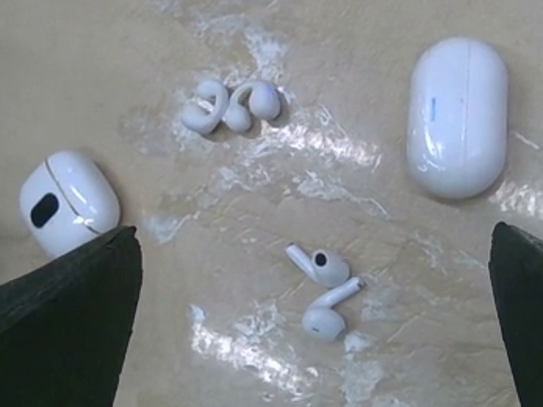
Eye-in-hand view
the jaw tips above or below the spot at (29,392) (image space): Above.
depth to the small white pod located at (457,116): 24.3cm.
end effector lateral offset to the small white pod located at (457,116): 5.6cm right.
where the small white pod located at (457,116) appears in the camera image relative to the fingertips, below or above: Above.
